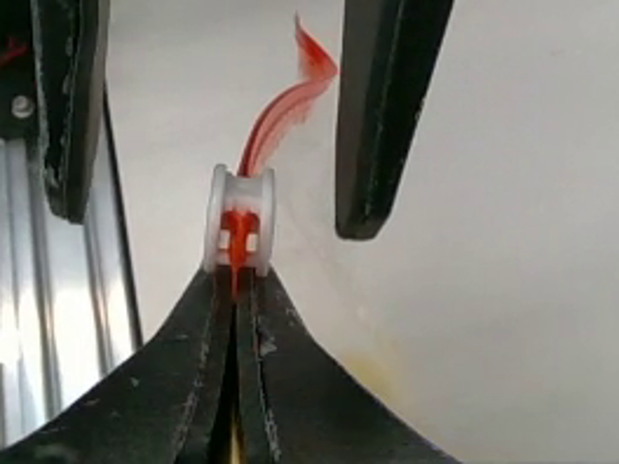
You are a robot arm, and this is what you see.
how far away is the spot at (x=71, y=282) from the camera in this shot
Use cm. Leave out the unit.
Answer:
50.0
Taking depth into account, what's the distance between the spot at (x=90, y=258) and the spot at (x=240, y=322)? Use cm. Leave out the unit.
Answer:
40.5
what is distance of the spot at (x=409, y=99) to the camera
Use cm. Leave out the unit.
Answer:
12.4
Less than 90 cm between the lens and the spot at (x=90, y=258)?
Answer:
Yep.
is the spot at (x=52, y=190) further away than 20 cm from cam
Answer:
Nope.
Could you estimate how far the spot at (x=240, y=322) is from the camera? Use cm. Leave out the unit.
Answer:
11.7
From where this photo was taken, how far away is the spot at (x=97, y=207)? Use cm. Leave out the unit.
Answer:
52.2
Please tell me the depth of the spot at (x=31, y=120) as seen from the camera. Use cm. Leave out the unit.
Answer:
54.2
